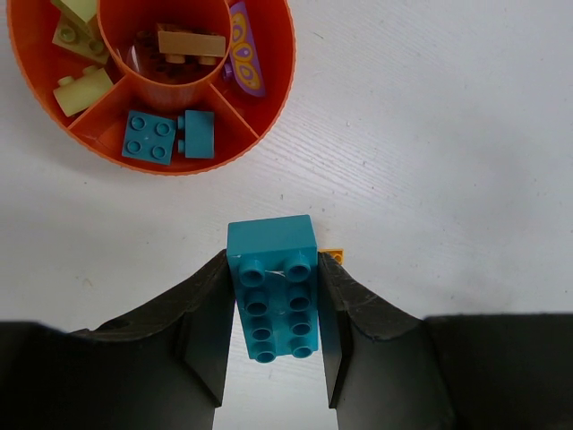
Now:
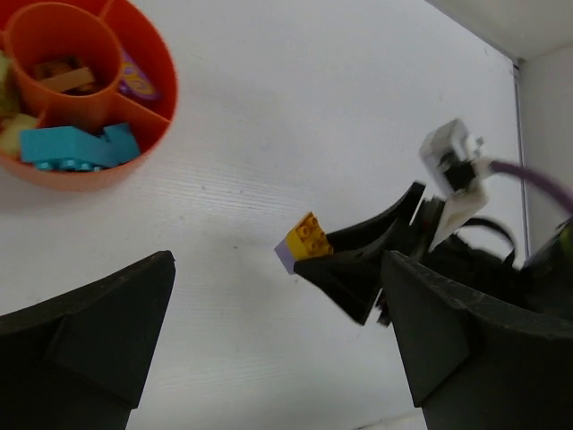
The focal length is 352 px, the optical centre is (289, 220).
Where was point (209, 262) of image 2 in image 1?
hidden
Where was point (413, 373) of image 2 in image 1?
on the gripper
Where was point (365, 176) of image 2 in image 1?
[478, 220]
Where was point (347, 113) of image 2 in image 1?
[483, 137]
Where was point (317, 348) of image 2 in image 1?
hidden
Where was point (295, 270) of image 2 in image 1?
hidden
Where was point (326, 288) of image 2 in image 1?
hidden
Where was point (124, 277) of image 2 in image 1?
on the gripper
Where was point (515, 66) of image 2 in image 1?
out of view
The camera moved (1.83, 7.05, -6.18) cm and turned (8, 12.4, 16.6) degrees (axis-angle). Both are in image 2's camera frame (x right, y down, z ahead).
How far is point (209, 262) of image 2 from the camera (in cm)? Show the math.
Match in image 1: hidden, so can't triangulate
Estimated depth: about 36.8 cm
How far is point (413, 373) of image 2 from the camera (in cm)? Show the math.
Match in image 1: it moves with the camera, so can't triangulate
Estimated depth: about 11.5 cm
